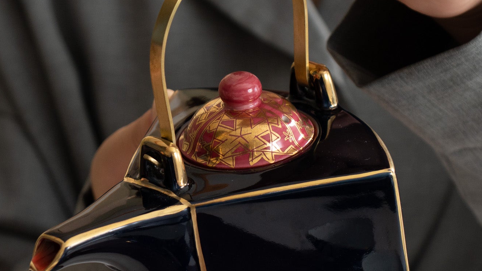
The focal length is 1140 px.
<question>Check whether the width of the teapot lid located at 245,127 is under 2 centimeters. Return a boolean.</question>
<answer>False</answer>
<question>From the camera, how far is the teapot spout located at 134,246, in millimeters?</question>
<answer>405 millimeters</answer>
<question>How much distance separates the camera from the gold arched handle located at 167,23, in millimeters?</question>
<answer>408 millimeters</answer>
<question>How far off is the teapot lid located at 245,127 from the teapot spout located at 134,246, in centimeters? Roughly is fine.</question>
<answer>6 centimeters</answer>
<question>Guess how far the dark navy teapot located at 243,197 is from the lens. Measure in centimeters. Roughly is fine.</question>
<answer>40 centimeters</answer>
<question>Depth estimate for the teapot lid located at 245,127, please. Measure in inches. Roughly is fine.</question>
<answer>16 inches</answer>
